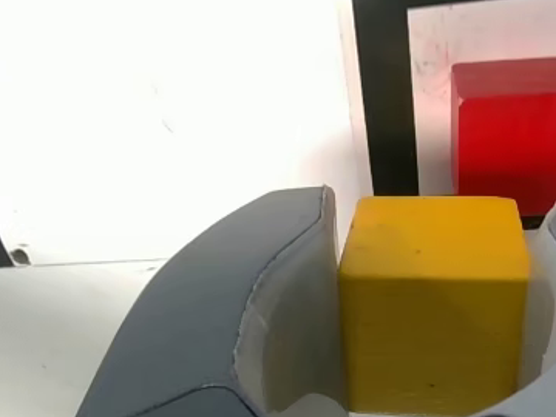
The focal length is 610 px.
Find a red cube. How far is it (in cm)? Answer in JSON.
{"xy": [524, 124], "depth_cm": 18.0}
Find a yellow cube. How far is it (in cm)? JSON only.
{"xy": [420, 368], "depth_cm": 12.8}
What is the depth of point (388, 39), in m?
0.208
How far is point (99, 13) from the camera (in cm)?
21.3
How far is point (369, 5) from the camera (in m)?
0.202
